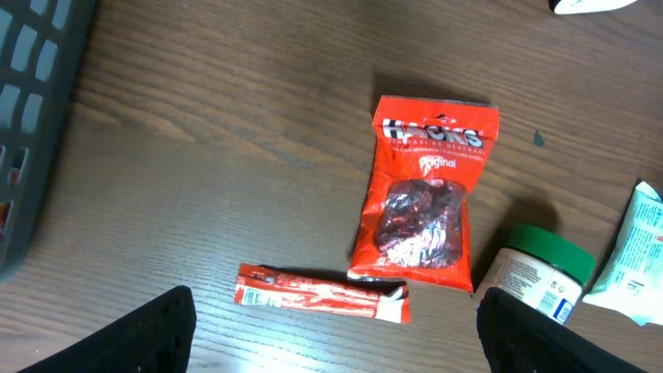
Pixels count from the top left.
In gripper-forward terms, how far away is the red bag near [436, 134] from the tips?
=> 19.8 cm
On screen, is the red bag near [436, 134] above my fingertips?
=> yes
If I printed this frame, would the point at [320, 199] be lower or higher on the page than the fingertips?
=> higher
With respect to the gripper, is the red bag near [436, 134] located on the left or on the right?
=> right
